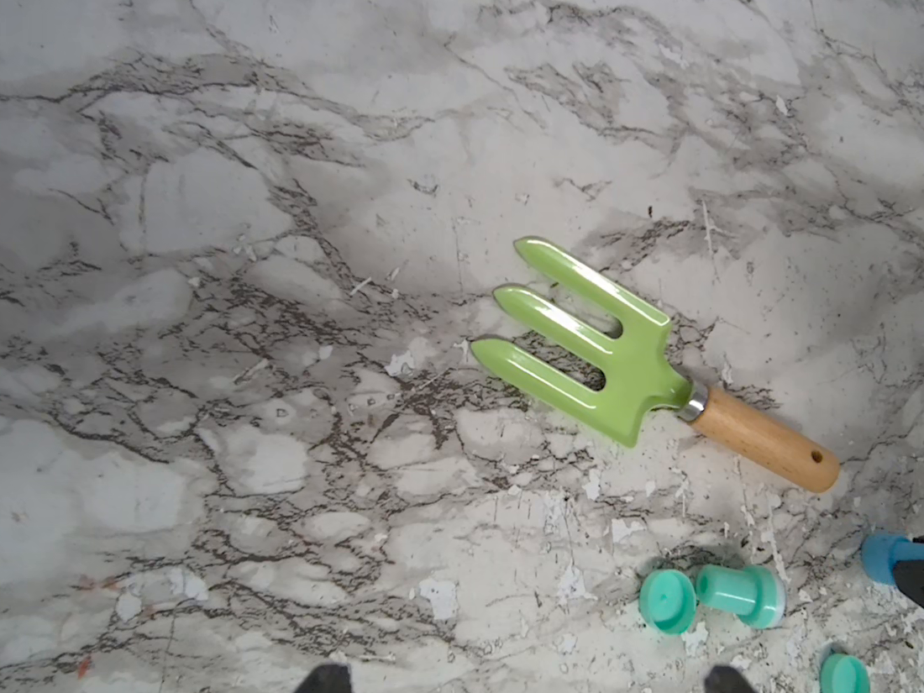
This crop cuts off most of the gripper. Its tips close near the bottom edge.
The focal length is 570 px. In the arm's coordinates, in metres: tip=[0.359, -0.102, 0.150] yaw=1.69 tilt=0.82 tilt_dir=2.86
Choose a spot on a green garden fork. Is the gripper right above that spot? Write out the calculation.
Green garden fork: pixel (643, 384)
Going straight down, the gripper lands at: (379, 600)
Error right in the image ≈ 0.118 m
Error up in the image ≈ 0.090 m
Image right, in the arm's axes = (cos(yaw), sin(yaw)) = (cos(1.69), sin(1.69)) = (-0.119, 0.993)
Image up, in the arm's axes = (-sin(yaw), cos(yaw)) = (-0.993, -0.119)
Move = error right * image right + error up * image up = 0.118 * (-0.119, 0.993) + 0.090 * (-0.993, -0.119) = (-0.103, 0.106) m
New position = tip + move = (0.359, -0.102) + (-0.103, 0.106) = (0.256, 0.004) m
Length of the move = sqrt((-0.103)^2 + 0.106^2) = 0.148 m
Lined up (within 0.02 m)? 0.148 >= 0.02, so no
